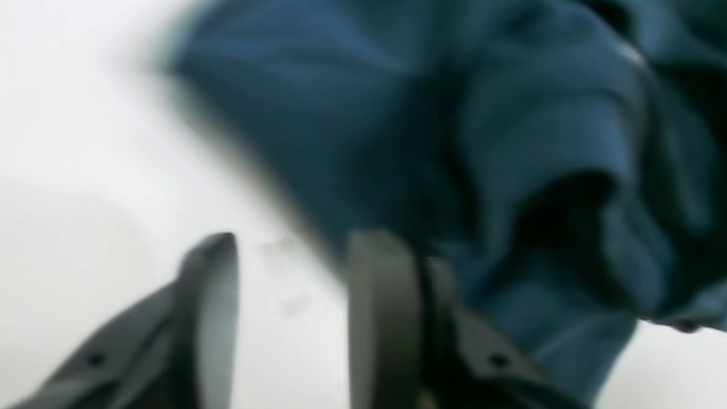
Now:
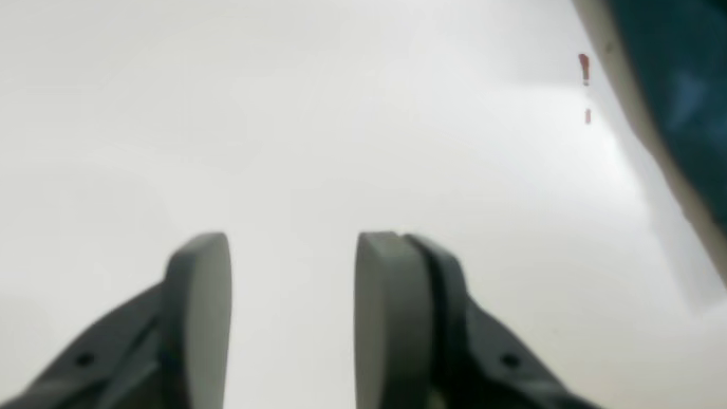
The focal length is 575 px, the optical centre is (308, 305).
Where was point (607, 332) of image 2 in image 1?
out of view
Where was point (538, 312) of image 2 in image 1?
out of view
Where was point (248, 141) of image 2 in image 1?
out of view
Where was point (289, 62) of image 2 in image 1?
out of view
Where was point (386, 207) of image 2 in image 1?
out of view
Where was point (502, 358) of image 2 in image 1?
on the gripper
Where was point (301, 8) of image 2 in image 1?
out of view
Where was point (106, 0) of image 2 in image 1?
out of view
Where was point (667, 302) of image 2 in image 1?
out of view
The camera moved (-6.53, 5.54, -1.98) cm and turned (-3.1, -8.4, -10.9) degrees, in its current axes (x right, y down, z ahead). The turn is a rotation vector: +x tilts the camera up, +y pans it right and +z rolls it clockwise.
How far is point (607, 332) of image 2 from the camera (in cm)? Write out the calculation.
Match in image 1: out of view, so can't triangulate
Depth by eye ≈ 20.6 cm
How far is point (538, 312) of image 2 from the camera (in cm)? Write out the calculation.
Match in image 1: out of view, so can't triangulate
Depth by eye ≈ 20.0 cm
